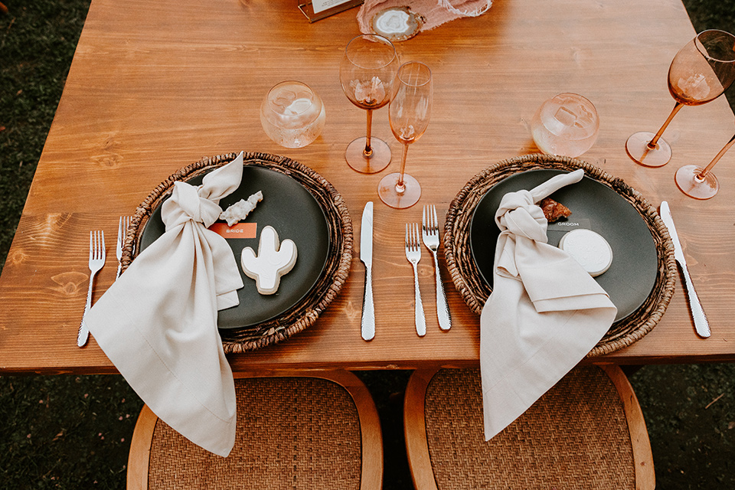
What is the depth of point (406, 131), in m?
0.754
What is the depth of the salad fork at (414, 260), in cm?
84.8
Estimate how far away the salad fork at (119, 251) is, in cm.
87.0
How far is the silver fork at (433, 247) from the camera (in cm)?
85.8
